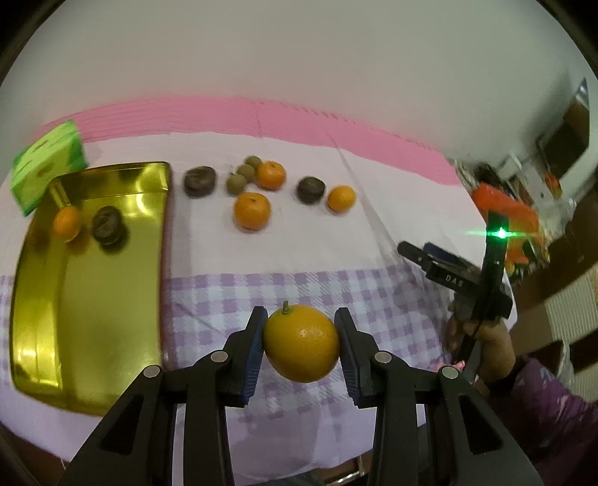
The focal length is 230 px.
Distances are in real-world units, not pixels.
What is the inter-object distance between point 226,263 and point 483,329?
0.29 metres

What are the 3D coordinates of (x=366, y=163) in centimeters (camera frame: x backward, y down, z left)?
(-41.0, -17.4, -13.0)

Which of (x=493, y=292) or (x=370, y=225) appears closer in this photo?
(x=493, y=292)

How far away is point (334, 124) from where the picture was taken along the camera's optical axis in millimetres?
444

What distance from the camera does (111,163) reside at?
0.23 meters

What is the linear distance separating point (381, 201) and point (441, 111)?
0.43 metres

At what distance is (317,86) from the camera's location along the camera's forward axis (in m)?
0.40

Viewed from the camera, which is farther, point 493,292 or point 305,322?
point 493,292

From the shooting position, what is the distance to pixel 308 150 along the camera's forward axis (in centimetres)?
36.5

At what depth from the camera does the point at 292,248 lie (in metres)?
0.26

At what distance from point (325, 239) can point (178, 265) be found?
0.566 feet

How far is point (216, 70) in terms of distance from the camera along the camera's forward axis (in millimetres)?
322

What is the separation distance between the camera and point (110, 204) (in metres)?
0.20

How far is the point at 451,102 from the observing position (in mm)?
444

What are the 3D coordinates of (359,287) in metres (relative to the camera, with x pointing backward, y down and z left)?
(-0.265, 0.040, -0.070)

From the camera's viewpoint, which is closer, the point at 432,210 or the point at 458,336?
the point at 458,336

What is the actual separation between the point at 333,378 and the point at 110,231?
26.7cm

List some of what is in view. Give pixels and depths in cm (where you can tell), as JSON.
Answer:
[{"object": "gold tray", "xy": [90, 310]}, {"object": "cloth", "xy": [239, 295], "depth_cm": 21.0}]
